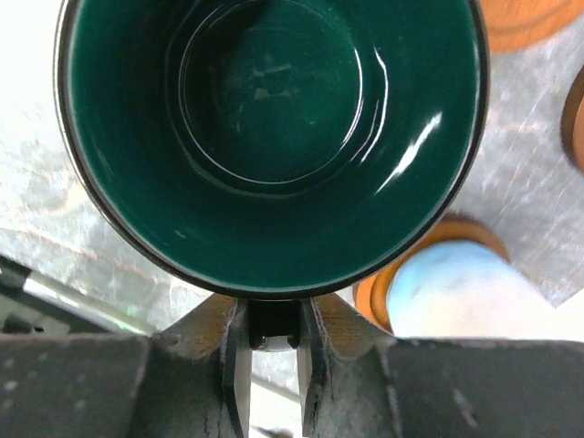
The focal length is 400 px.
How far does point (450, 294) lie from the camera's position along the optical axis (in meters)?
0.216

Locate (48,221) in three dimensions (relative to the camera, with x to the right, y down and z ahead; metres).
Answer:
(-0.145, 0.001, 0.229)

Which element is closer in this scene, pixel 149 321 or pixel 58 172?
pixel 58 172

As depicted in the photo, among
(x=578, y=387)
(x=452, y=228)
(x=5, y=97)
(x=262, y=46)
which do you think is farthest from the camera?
(x=452, y=228)

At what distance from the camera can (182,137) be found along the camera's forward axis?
127mm

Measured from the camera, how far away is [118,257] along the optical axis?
0.247 meters

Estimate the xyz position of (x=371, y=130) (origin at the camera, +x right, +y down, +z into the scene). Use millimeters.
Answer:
(26, -29, 130)

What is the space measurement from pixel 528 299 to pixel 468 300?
0.097 ft

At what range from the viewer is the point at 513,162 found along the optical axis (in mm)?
250

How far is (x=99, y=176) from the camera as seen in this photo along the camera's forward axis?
86mm

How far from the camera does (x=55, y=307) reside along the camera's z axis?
25.9 centimetres

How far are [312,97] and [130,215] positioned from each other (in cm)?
7.4

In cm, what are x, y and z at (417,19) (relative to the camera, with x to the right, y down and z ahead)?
(3.2, -5.2, 10.3)

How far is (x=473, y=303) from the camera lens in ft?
0.674

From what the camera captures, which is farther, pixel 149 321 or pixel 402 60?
pixel 149 321

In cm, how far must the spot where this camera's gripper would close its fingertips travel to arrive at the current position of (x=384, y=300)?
15.0

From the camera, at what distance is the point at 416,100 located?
112mm

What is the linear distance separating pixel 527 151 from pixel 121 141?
9.52 inches

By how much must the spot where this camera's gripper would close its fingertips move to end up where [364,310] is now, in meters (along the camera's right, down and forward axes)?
(0.057, 0.048, 0.132)

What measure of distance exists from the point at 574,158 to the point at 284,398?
276 mm

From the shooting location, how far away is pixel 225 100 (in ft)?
0.425

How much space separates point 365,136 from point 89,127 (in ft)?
0.273

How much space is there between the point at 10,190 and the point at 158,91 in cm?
15.9

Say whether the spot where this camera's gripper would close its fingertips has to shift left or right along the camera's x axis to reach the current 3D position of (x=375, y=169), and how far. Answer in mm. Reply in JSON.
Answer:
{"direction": "right", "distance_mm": 32}

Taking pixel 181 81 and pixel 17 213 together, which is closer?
pixel 181 81

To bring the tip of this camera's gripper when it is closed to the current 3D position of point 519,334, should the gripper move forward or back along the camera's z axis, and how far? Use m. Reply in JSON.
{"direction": "forward", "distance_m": 0.035}

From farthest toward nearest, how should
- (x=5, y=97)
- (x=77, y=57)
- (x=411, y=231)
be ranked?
(x=5, y=97), (x=411, y=231), (x=77, y=57)
